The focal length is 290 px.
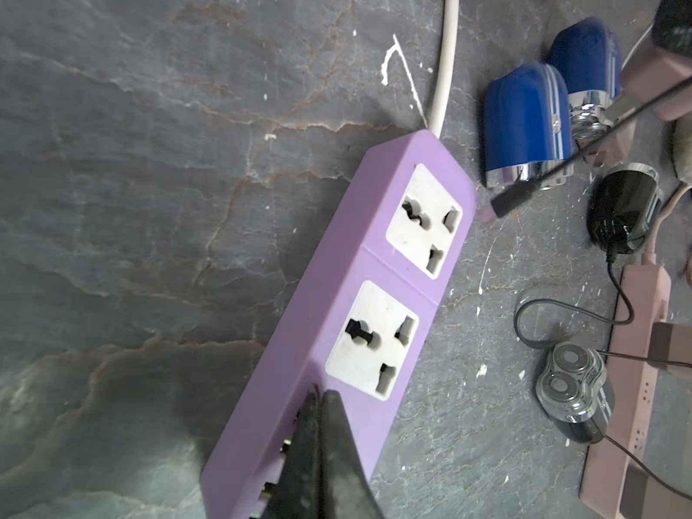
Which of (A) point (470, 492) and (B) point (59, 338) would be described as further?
(A) point (470, 492)

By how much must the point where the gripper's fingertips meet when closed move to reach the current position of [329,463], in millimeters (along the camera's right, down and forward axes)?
(4, -1, -25)

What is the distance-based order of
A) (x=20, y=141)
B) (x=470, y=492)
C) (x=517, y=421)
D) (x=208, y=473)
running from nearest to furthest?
(x=20, y=141) < (x=208, y=473) < (x=470, y=492) < (x=517, y=421)

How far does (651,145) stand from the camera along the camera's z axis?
37.3 centimetres

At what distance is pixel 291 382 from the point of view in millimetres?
94

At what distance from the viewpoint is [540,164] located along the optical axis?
17.5 cm

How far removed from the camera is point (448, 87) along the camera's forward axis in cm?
16.6

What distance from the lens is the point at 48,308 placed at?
0.080m

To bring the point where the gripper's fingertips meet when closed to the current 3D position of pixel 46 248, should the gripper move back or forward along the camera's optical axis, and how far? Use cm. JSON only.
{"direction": "back", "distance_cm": 1.8}

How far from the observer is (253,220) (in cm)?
11.2

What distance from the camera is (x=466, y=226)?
131 mm

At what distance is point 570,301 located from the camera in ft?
0.898

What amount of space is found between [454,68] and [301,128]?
0.111 m

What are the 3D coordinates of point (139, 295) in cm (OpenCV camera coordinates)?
(-7.0, 1.1, 9.3)

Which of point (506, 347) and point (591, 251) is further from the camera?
point (591, 251)

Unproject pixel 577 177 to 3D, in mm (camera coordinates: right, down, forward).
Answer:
(199, -67, 269)

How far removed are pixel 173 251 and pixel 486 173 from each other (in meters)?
0.182

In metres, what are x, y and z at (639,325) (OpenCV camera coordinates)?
(0.286, 0.061, 0.315)

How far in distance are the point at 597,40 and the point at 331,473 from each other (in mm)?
287

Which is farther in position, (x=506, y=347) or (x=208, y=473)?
(x=506, y=347)

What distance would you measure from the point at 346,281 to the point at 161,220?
67 millimetres

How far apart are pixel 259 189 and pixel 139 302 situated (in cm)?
5.7

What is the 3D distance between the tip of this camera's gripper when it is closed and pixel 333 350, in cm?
1.9

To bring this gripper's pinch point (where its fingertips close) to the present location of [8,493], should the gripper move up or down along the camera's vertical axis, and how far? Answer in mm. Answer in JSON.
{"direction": "down", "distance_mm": 17}

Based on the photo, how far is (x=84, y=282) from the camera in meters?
0.084

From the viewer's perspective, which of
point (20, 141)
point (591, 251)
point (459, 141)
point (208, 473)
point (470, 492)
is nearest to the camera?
point (20, 141)

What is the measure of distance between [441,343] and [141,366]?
0.154 m
